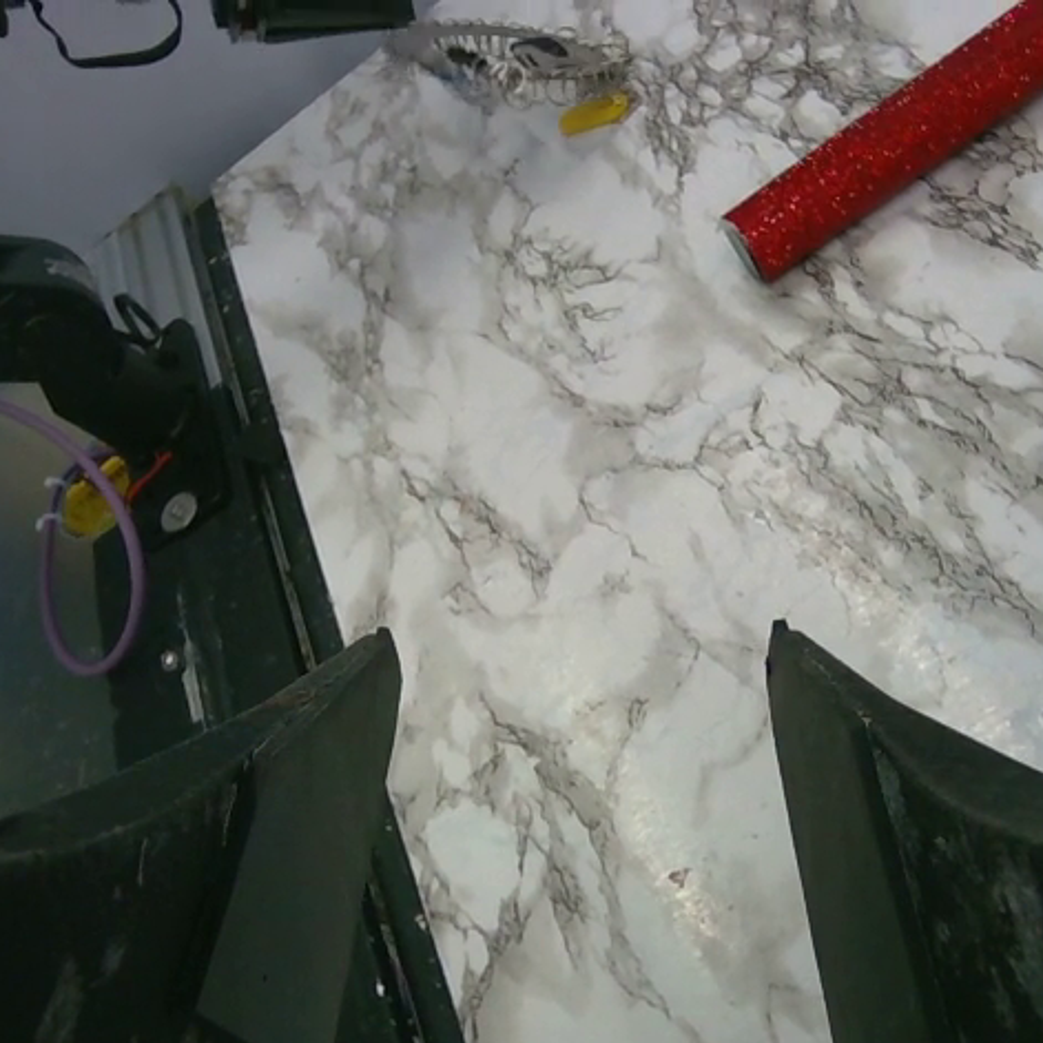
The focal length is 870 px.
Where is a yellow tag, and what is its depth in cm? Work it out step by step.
Location: (590, 116)
Endpoints: (561, 125), (629, 103)
Apparent size = sqrt((629 - 561)**2 + (125 - 103)**2) = 71 px
Real size ~ 4.6 cm
Distance = focal length * real size / apparent size = 870 * 4.6 / 71 = 56.4 cm
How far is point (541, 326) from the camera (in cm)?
49.3
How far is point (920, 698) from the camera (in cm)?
32.5
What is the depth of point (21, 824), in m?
0.075
